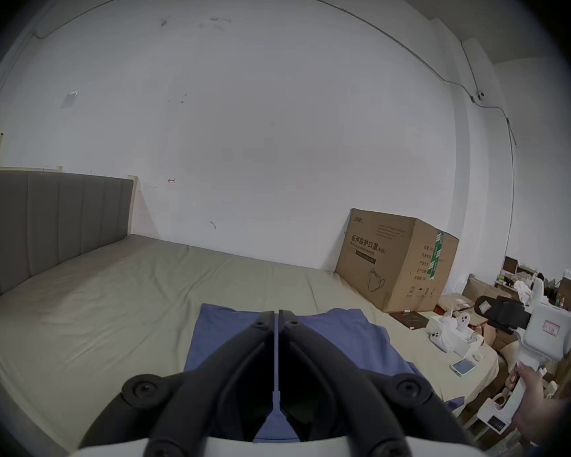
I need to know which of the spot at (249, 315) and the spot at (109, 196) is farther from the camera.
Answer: the spot at (109, 196)
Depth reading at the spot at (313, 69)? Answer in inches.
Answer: About 44.2 in.
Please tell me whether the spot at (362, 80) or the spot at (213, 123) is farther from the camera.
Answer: The spot at (362, 80) sits farther back.
